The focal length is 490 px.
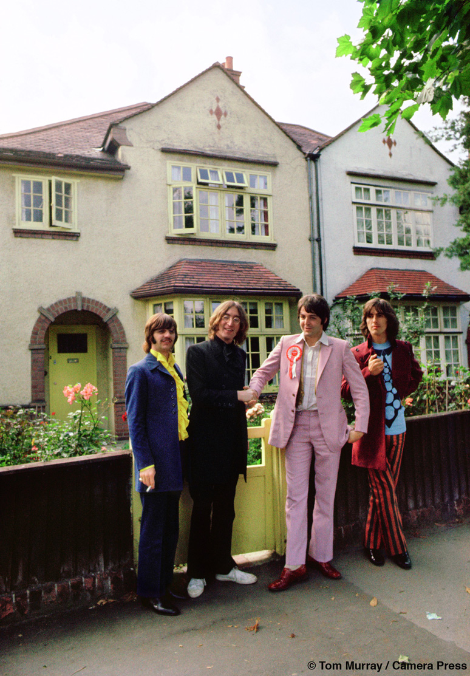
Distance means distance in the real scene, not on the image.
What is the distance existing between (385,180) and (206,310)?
6862 mm

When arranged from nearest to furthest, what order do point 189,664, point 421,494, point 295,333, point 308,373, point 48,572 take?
1. point 189,664
2. point 48,572
3. point 308,373
4. point 421,494
5. point 295,333

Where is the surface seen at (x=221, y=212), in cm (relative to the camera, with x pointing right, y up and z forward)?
(-33, 315, 1223)

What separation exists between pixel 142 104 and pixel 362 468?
14.6m

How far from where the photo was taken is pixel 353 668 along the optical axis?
2541mm

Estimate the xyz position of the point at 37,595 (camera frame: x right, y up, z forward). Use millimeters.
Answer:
(-1231, -1604, 3043)

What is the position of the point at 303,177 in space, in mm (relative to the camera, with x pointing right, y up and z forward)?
(1860, 4344, 13188)

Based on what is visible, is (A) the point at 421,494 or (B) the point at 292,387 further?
(A) the point at 421,494

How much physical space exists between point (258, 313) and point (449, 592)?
30.0 feet

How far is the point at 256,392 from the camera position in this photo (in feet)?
11.5

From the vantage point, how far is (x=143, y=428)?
10.3ft

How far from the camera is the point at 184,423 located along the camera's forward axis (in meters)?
3.38

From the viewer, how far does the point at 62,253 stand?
10672mm

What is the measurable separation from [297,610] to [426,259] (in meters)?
13.1

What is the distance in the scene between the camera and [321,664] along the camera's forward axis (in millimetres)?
2574

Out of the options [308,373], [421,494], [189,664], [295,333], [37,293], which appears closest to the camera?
[189,664]

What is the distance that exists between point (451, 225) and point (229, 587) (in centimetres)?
1412

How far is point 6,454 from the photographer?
4.00 meters

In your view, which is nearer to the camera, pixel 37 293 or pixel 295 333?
pixel 37 293

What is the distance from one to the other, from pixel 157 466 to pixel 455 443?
3.21m

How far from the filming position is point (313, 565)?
377 cm

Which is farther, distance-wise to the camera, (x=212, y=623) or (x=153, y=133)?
(x=153, y=133)

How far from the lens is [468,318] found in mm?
14508
